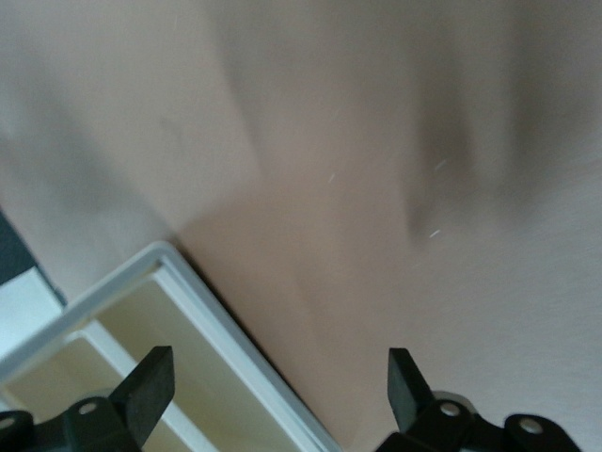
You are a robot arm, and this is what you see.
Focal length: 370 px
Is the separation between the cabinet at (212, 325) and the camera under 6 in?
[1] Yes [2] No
[2] No
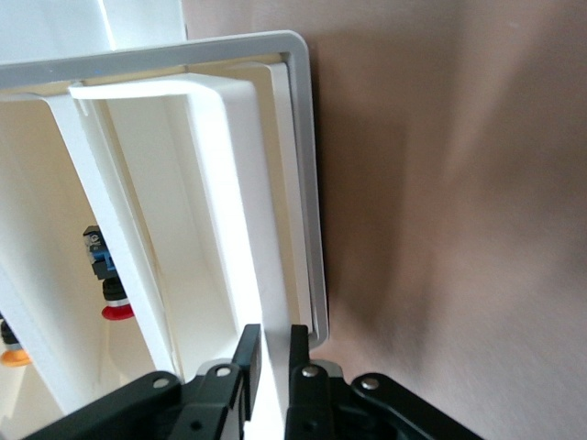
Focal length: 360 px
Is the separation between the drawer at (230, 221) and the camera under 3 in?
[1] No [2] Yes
[1] No
